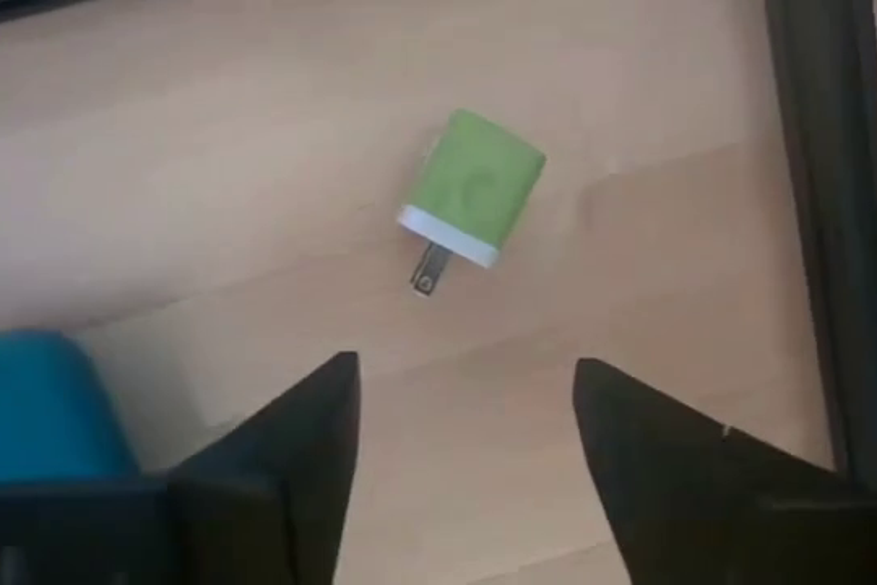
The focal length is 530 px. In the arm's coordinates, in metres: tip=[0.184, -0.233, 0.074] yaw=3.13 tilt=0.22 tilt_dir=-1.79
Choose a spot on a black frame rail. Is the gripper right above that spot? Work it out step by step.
Black frame rail: pixel (817, 212)
Going straight down, the gripper lands at: (443, 309)
Gap right in the image ≈ 0.135 m
Gap up in the image ≈ 0.038 m
Image right, in the arm's axes = (cos(yaw), sin(yaw)) = (cos(3.13), sin(3.13)) = (-1.000, 0.012)
Image up, in the arm's axes = (-sin(yaw), cos(yaw)) = (-0.012, -1.000)
Move = gap right × image right + gap up × image up = 0.135 × (-1.000, 0.012) + 0.038 × (-0.012, -1.000) = (-0.135, -0.036) m
New position = tip + move = (0.184, -0.233) + (-0.135, -0.036) = (0.049, -0.269) m
Length of the move = √((-0.135)² + (-0.036)²) = 0.140 m
Lined up (within 0.02 m)? 0.140 ≥ 0.02, so no
